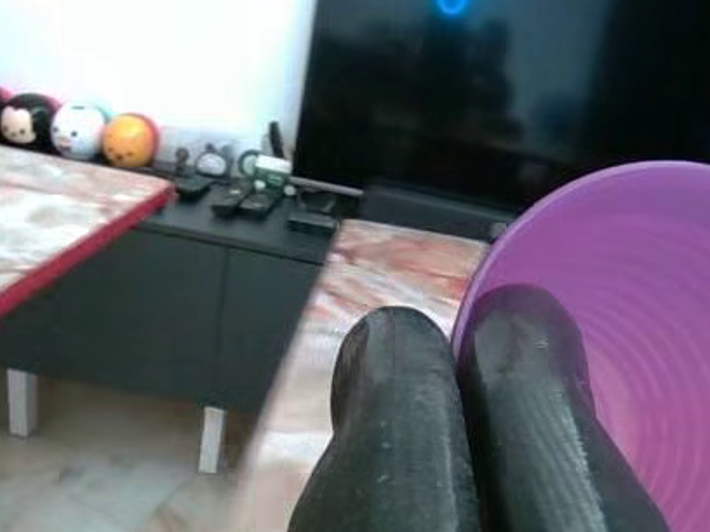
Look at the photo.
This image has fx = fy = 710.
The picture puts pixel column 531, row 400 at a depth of 7 cm.
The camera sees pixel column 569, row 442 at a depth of 6 cm.
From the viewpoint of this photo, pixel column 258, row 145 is 159 cm away.
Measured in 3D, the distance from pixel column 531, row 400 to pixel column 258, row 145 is 156 cm.
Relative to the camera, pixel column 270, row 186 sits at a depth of 154 cm.
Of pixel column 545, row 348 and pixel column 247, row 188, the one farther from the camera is pixel column 247, row 188.
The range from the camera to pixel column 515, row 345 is 8 cm.
